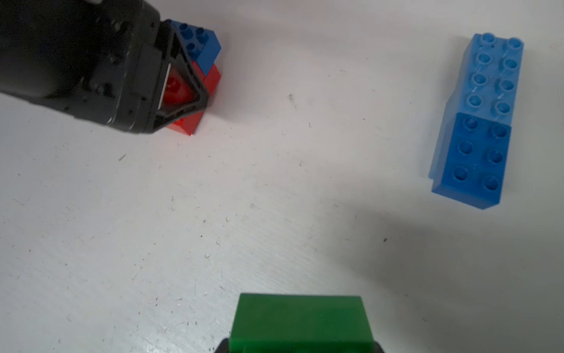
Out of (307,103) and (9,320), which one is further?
(9,320)

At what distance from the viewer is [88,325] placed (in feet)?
0.706

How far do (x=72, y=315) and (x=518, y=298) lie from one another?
312 millimetres

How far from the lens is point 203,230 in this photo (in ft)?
0.674

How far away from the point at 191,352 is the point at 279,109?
175 millimetres

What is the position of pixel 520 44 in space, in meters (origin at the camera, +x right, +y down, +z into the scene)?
(0.150, -0.078, 0.148)

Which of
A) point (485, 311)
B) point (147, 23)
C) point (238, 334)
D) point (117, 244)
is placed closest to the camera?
point (238, 334)

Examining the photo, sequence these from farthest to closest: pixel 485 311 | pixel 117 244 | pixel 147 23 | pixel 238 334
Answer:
pixel 117 244
pixel 485 311
pixel 147 23
pixel 238 334

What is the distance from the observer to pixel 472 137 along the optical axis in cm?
14.1

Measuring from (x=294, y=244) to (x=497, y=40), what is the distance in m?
0.185

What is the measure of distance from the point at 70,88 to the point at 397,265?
0.696 feet

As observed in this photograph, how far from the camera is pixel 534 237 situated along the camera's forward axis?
155mm

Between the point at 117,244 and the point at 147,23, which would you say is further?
the point at 117,244

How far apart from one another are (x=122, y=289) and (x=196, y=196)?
0.085 metres

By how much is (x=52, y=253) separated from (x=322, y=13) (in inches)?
11.40

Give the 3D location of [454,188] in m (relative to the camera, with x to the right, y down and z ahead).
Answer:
(0.097, 0.006, 0.140)

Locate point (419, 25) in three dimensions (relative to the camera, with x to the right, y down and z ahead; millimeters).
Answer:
(108, -111, 190)

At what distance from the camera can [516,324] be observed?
0.152 metres

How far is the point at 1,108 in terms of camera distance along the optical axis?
0.888ft

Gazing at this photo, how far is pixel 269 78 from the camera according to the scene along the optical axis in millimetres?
211

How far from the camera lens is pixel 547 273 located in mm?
151

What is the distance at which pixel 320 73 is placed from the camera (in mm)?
202

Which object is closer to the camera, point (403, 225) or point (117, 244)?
point (403, 225)
